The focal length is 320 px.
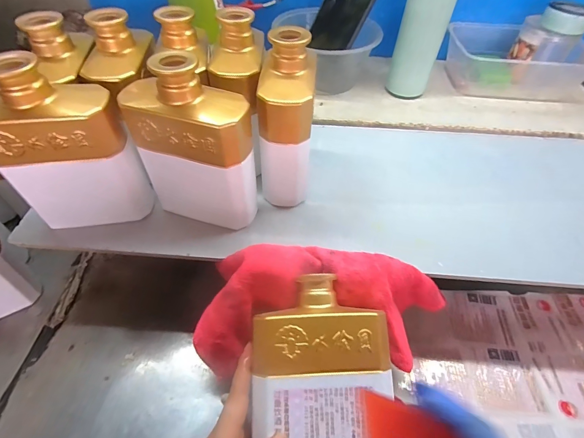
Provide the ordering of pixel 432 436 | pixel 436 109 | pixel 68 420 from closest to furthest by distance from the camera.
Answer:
pixel 432 436 → pixel 68 420 → pixel 436 109

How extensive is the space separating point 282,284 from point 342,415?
0.11 metres

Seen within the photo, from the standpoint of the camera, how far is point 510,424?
347 mm

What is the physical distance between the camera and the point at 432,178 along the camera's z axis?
0.45 metres

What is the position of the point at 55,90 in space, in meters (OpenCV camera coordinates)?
(-0.192, -0.105, 0.263)

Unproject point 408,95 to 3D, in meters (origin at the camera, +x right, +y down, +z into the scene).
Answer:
(0.189, -0.200, 0.525)

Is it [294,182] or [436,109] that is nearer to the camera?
[294,182]

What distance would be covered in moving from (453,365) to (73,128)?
462 millimetres

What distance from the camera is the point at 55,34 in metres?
0.30

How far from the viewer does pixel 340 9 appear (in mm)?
649

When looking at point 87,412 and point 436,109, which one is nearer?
point 87,412

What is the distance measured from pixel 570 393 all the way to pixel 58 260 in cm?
66.2

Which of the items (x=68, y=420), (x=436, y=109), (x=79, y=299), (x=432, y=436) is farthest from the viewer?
(x=436, y=109)

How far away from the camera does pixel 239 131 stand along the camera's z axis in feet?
0.90

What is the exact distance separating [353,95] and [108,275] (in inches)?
17.91

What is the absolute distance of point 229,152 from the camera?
27.6 centimetres

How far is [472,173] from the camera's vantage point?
1.489 feet

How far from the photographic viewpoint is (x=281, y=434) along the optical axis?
0.24 metres

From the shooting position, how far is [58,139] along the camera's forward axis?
26.5cm

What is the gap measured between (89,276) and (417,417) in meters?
0.43

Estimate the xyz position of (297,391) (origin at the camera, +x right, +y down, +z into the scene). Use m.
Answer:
(0.004, 0.131, 0.245)

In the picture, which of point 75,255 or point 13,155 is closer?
point 13,155

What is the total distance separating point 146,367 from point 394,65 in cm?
53.9
